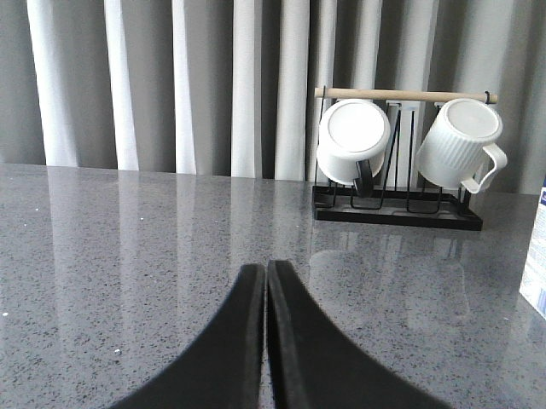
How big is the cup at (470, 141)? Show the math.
Actual size ≈ 11.6 cm
Edge pixels: (445, 187), (490, 107)
Size in pixels = √((490 - 445)² + (187 - 107)²) = 92 px
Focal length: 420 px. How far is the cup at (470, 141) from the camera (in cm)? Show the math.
Distance from the camera = focal length · actual size / size in pixels = 420 · 11.6 / 92 = 53.0 cm
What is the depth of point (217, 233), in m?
0.521
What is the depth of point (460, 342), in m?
0.332
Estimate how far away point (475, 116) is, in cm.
52.7
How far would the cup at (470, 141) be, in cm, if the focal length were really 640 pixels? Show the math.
Distance from the camera = focal length · actual size / size in pixels = 640 · 11.6 / 92 = 80.7 cm
